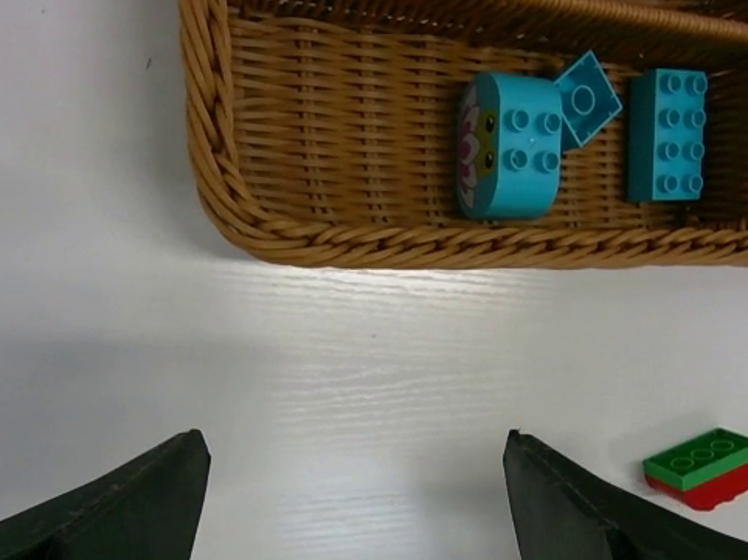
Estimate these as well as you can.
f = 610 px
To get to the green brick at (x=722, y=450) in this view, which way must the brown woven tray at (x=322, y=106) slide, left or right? right
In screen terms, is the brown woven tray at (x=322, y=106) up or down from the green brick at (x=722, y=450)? up
